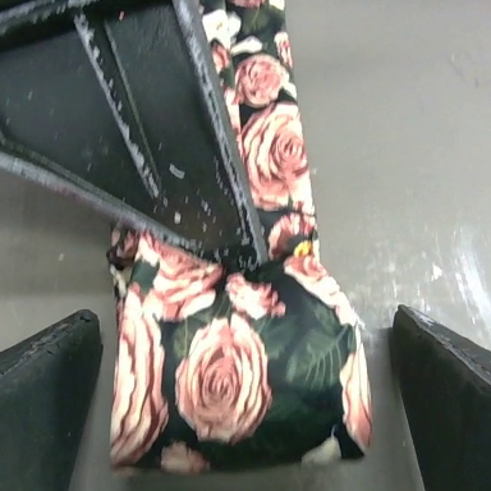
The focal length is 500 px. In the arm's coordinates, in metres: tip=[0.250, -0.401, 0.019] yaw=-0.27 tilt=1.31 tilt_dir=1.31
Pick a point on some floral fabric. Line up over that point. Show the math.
Floral fabric: at (241, 368)
Spot straight below the gripper: (243, 322)
Offset right in the picture ≈ 0.001 m
Offset up in the picture ≈ -0.023 m
Picture right, in the arm's axes = (cos(yaw), sin(yaw)) = (cos(-0.27), sin(-0.27)) = (0.964, -0.267)
Picture up, in the arm's axes = (-sin(yaw), cos(yaw)) = (0.267, 0.964)
Move = offset right × picture right + offset up × picture up = 0.001 × (0.964, -0.267) + (-0.023) × (0.267, 0.964) = (-0.005, -0.022) m
New position = tip + move = (0.250, -0.401) + (-0.005, -0.022) = (0.245, -0.423) m
Length of the move = √((-0.005)² + (-0.022)²) = 0.023 m
Already lined up (within 0.02 m)? 0.023 ≥ 0.02, so no
